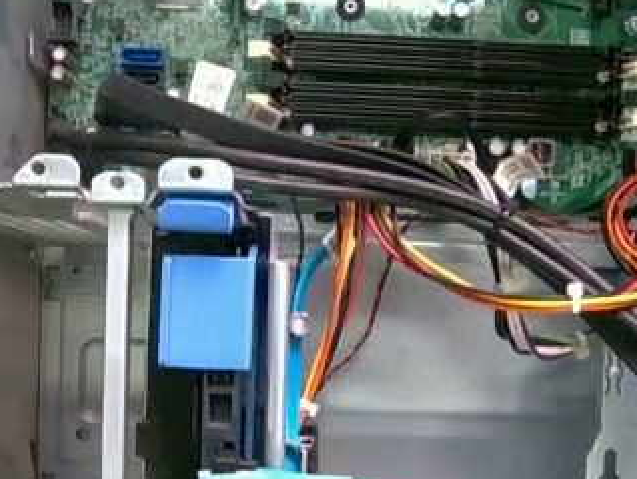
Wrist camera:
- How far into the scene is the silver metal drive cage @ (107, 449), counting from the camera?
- 183 mm
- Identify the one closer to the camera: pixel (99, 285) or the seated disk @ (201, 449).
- the seated disk @ (201, 449)
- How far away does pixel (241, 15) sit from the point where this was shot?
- 333 mm
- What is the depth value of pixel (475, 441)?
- 339 mm
